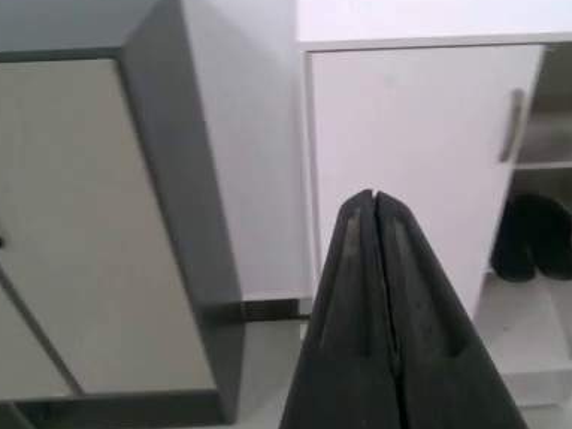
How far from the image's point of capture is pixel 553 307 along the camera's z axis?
0.958 meters

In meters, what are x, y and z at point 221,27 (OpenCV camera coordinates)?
(-0.095, -0.280, 0.759)

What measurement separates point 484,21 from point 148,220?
45.1cm

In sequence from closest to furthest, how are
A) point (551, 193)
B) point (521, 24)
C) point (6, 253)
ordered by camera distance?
1. point (521, 24)
2. point (6, 253)
3. point (551, 193)

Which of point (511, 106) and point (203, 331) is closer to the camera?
point (511, 106)

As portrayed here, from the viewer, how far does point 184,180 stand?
2.314ft

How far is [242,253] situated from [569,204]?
0.655 meters

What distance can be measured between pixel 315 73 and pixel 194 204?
33.4cm

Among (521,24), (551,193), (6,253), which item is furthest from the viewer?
(551,193)

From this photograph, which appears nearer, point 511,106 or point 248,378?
point 511,106

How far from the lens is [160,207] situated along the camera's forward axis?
2.032ft

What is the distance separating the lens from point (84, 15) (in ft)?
1.931

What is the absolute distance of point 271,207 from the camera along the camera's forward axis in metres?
0.975

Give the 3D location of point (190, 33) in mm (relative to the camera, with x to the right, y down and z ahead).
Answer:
(-142, -271, 765)

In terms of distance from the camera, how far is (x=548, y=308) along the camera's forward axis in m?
0.961

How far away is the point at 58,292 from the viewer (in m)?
0.728

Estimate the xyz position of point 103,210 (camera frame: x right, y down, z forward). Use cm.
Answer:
(-22.1, -0.5, 62.5)

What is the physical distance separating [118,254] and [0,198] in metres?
0.148

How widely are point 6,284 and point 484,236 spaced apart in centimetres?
66.4

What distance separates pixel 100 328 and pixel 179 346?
0.400 ft

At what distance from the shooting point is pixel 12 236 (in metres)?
0.660

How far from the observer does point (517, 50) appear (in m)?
0.483

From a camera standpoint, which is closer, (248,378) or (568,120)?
(568,120)
